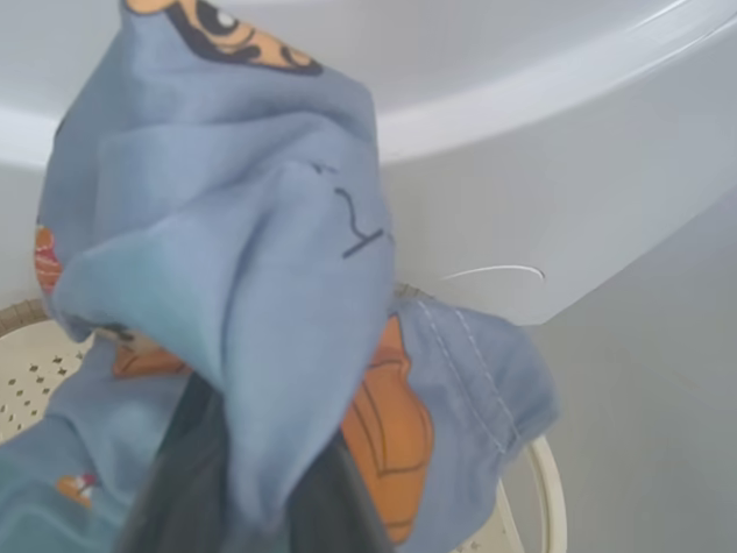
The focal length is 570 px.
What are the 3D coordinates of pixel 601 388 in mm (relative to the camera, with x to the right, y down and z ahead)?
(184, 90, 497)

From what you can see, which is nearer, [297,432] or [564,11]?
[297,432]

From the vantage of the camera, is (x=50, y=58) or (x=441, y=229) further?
(x=441, y=229)

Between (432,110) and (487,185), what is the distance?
2.37 inches

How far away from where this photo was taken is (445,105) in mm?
241

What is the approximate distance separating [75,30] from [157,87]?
0.408 ft

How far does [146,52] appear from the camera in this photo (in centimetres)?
7.4

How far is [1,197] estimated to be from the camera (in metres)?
0.20

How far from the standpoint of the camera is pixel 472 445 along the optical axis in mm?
117

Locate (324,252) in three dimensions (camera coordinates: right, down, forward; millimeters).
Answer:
(-7, -3, 82)

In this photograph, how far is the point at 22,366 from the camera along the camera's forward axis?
28.0 centimetres

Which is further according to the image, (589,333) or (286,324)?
(589,333)

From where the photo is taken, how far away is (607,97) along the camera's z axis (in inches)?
9.62

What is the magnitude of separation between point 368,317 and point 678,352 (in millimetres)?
528

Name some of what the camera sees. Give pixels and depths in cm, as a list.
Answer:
- clothes (224, 226): 7.5 cm

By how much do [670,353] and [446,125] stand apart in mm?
389

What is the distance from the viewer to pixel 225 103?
0.08m

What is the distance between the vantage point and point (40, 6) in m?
0.15
